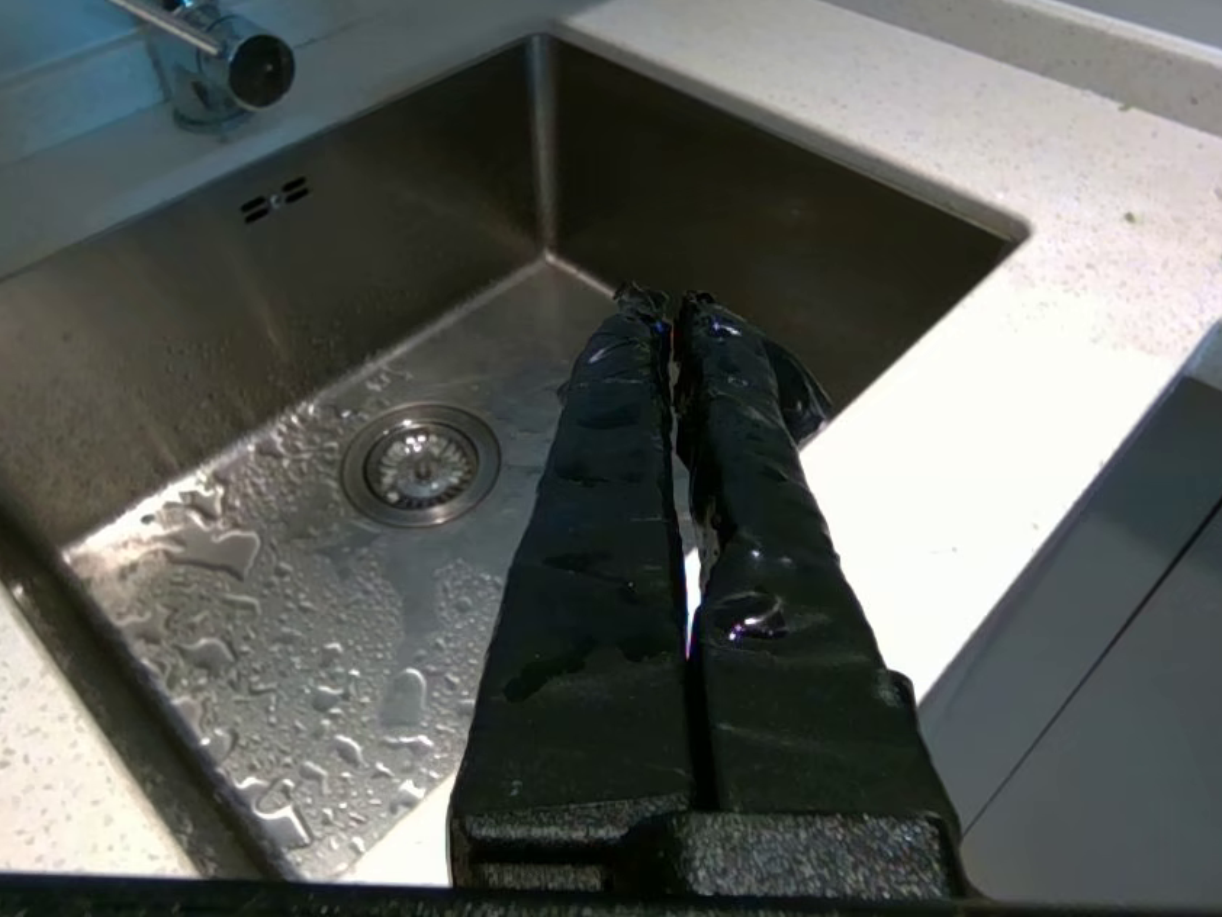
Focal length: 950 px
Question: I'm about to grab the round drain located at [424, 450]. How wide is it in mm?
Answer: 111 mm

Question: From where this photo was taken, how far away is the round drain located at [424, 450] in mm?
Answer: 681 mm

